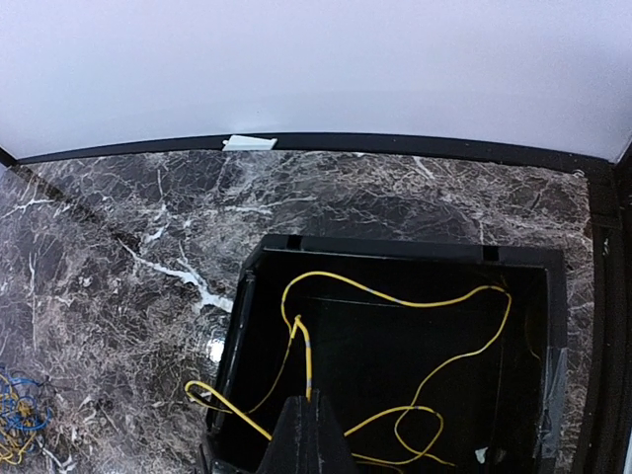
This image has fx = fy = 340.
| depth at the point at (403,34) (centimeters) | 19.6 |
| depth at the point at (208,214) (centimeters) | 29.3 |
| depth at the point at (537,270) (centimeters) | 12.0 |
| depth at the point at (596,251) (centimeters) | 18.8 |
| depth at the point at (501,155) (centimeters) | 24.8 |
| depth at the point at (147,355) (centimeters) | 25.1 |
